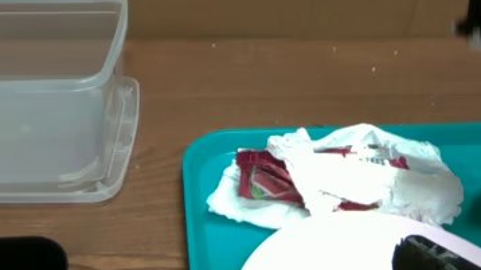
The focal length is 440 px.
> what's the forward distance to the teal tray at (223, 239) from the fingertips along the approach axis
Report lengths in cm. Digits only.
15.8
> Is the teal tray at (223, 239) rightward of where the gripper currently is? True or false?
true
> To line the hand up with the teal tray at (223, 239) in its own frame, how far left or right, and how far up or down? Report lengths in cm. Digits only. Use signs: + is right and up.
[2.5, -14.9]
